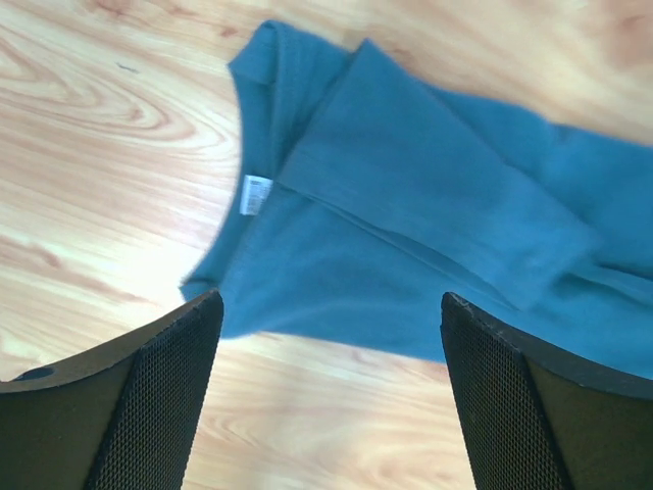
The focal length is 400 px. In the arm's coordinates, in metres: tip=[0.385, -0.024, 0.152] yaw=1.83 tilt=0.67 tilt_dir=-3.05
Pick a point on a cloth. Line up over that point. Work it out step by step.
Cloth: at (415, 191)
Spot straight below the gripper: (308, 242)
Offset right in the image: about 0.071 m
Offset up in the image: about 0.034 m
Image right, in the arm's axes = (cos(yaw), sin(yaw)) = (cos(1.83), sin(1.83)) = (-0.256, 0.967)
Image up, in the arm's axes = (-sin(yaw), cos(yaw)) = (-0.967, -0.256)
Move = offset right * image right + offset up * image up = 0.071 * (-0.256, 0.967) + 0.034 * (-0.967, -0.256) = (-0.051, 0.060) m
New position = tip + move = (0.385, -0.024) + (-0.051, 0.060) = (0.334, 0.036) m
Distance to move = sqrt((-0.051)^2 + 0.060^2) = 0.079 m
Lined up before the move (within 0.02 m)? 0.079 >= 0.02, so no
